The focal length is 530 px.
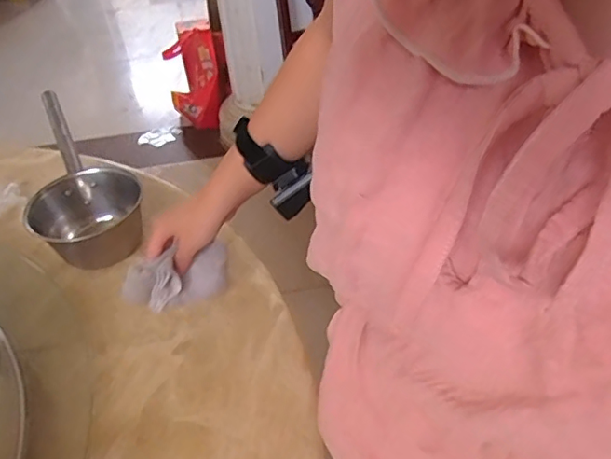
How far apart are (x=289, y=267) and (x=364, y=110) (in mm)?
1459

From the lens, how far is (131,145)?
2260mm

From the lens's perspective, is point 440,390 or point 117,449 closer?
point 440,390

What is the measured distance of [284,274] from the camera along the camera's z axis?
1.642 m

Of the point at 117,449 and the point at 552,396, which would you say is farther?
the point at 117,449

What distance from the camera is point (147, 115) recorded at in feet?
8.032

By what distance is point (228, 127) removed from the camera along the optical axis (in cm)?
226.8

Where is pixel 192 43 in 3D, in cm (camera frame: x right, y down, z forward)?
(-48.5, -79.7, 225.3)

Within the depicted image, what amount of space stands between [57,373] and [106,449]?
0.120m

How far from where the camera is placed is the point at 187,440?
55.8 centimetres

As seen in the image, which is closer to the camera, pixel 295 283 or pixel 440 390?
pixel 440 390

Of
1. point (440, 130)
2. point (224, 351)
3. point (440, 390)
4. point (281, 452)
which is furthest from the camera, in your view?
point (224, 351)

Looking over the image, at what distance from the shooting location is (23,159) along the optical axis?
94.7 centimetres

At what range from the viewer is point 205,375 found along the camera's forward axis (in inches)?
24.23

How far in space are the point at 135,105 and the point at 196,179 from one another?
709 millimetres

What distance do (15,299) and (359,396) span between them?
1.790ft

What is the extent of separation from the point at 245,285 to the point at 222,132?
1.654 meters

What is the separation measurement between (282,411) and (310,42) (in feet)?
1.248

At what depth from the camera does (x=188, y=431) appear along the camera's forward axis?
0.566m

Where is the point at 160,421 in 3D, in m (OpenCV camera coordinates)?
(-0.159, 0.210, 0.577)

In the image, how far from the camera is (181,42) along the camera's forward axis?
2.251m

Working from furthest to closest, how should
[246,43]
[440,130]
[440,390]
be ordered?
1. [246,43]
2. [440,390]
3. [440,130]

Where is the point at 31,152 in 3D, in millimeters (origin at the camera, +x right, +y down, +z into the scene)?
(-500, -140, 958)
